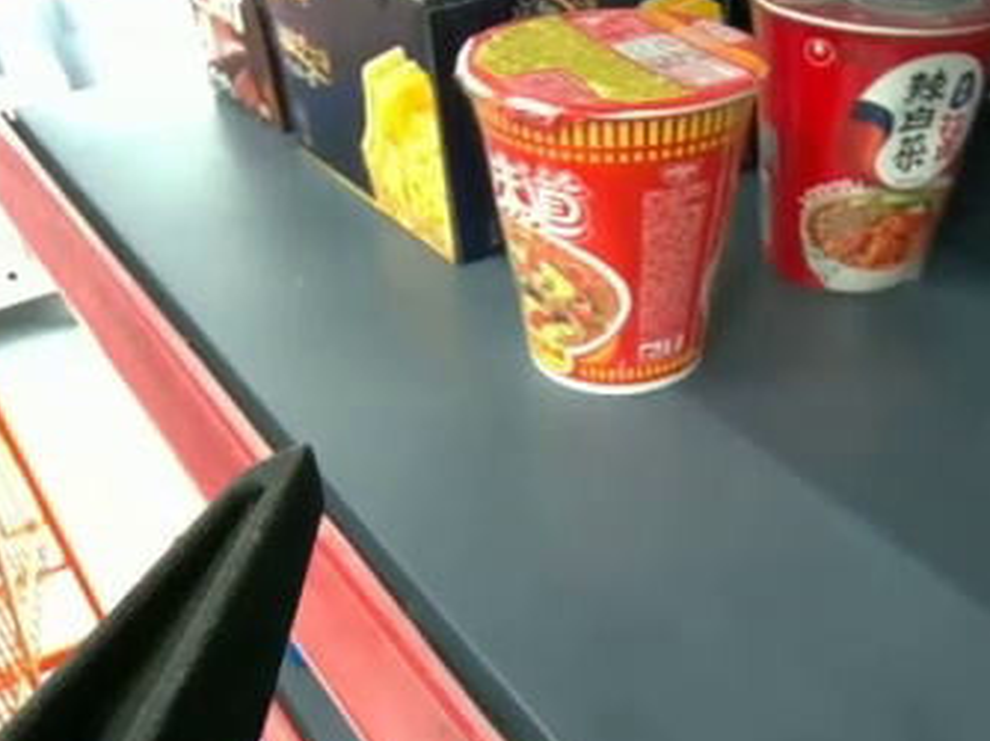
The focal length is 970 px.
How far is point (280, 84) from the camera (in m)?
0.532
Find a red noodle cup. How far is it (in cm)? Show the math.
Pixel: (612, 87)
Edge pixels: (492, 171), (726, 223)
Apparent size = √((726 − 492)² + (223 − 171)²) = 240 px
Actual size ≈ 8.3 cm
Distance from the camera = focal length × actual size ÷ apparent size = 970 × 8.3 ÷ 240 = 33.5 cm
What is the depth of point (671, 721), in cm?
26.7
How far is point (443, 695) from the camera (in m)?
0.282
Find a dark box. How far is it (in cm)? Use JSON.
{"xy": [369, 37], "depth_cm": 41.2}
